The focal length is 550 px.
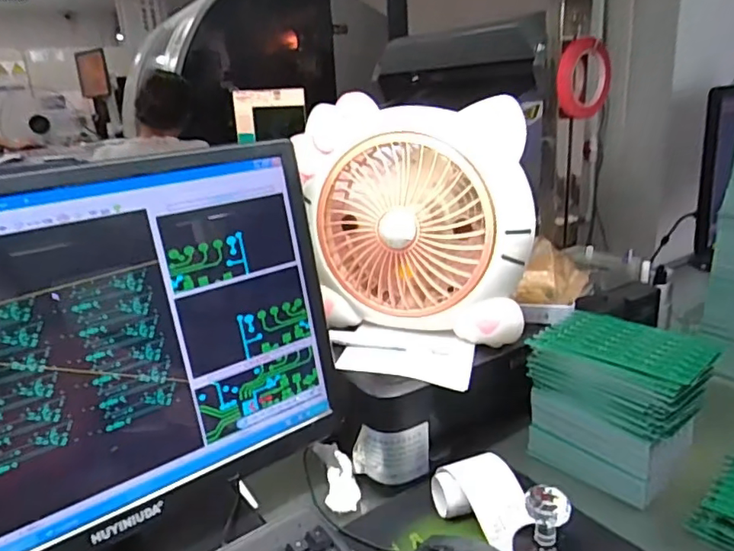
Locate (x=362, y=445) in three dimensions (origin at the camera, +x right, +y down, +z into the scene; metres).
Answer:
(-0.005, 0.171, 0.558)

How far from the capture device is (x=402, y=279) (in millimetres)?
609

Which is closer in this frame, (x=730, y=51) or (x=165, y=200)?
(x=165, y=200)

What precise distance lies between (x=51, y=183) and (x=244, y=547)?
1.063 ft

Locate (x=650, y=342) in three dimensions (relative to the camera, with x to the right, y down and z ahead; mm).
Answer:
(273, 65, 535)

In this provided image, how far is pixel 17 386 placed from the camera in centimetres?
40.0

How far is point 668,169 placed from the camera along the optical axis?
5.152ft

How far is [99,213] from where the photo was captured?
0.425 metres

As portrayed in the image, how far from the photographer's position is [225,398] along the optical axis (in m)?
0.494

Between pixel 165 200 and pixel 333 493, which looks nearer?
pixel 165 200

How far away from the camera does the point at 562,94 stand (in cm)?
83.2

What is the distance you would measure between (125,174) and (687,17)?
1.542 metres

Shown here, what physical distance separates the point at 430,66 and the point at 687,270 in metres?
1.532

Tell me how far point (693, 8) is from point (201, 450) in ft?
5.218

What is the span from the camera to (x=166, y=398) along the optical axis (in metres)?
0.464

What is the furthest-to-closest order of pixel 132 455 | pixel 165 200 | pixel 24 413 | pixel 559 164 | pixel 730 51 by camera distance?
pixel 730 51, pixel 559 164, pixel 132 455, pixel 165 200, pixel 24 413

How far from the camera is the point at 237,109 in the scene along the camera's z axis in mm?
2527

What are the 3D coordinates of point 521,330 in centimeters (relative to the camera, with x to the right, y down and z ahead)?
(16.2, 5.7, 57.9)

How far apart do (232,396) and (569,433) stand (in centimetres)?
34.0

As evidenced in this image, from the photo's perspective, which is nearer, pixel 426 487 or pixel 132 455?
pixel 426 487

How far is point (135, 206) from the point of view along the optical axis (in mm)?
440

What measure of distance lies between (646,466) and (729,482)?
2.68 inches

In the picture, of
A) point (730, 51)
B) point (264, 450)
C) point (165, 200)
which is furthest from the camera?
point (730, 51)
